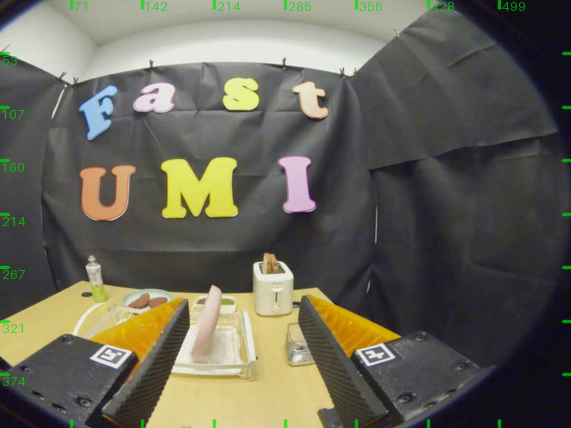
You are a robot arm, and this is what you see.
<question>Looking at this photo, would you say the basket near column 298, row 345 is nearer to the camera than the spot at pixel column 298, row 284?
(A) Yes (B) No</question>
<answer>(A)</answer>
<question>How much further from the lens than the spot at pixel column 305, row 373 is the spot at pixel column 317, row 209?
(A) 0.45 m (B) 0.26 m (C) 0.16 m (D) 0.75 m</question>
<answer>(D)</answer>
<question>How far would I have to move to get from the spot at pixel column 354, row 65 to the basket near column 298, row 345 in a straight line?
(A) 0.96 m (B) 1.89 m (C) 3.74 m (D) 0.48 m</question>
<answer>(B)</answer>
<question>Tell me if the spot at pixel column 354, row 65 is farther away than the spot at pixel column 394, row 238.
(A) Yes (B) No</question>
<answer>(A)</answer>
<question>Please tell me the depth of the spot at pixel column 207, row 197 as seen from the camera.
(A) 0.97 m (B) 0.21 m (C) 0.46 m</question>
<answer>(A)</answer>
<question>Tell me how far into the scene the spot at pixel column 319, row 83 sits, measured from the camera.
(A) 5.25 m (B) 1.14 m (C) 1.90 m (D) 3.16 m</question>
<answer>(B)</answer>
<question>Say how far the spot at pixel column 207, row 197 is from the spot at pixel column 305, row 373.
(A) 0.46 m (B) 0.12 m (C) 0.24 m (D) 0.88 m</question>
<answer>(D)</answer>
